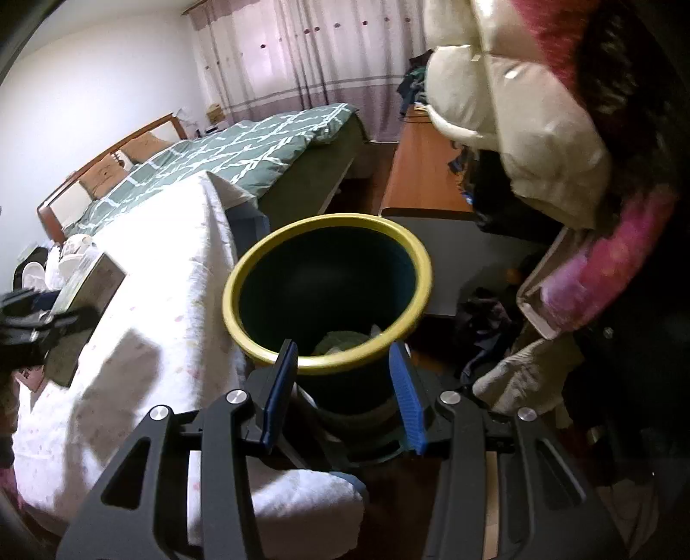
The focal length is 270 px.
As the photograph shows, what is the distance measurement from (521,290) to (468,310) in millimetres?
450

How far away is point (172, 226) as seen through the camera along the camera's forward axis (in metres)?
0.336

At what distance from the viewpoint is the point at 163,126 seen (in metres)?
2.063

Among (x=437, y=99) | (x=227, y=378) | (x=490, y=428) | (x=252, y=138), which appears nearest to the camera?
(x=490, y=428)

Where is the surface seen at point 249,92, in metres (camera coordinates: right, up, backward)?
(-1.101, 2.247, -2.415)

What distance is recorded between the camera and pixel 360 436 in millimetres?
447

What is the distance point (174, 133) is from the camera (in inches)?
87.68

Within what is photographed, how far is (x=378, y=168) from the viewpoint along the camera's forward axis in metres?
2.181

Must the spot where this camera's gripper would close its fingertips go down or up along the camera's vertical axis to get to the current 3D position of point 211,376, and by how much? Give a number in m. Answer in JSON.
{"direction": "down", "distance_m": 0.041}

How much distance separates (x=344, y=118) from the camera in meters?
1.579

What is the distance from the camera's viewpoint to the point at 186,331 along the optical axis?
193mm

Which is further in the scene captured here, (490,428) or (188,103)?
(188,103)

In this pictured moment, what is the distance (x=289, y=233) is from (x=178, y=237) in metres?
0.158

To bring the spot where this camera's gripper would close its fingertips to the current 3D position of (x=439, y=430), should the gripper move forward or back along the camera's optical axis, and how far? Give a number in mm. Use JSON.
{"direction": "back", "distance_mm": 64}

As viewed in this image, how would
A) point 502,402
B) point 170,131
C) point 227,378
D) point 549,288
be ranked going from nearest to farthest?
point 549,288
point 227,378
point 502,402
point 170,131

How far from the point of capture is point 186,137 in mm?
2386

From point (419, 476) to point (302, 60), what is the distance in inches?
131.92

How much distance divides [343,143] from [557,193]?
1638mm

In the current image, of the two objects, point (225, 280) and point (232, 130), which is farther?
point (232, 130)

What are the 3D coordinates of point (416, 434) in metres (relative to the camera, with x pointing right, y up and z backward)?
(0.022, -0.046, -0.068)

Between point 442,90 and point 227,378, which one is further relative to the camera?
point 442,90

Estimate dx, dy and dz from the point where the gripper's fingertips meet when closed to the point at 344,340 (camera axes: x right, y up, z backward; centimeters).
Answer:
(0.2, -6.7, -33.2)

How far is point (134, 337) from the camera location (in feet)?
0.637

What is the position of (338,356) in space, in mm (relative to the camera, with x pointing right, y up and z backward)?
(-3, -60, -208)

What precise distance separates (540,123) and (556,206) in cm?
6.8

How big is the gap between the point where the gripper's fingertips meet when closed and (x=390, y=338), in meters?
0.091

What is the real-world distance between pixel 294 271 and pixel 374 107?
2646mm
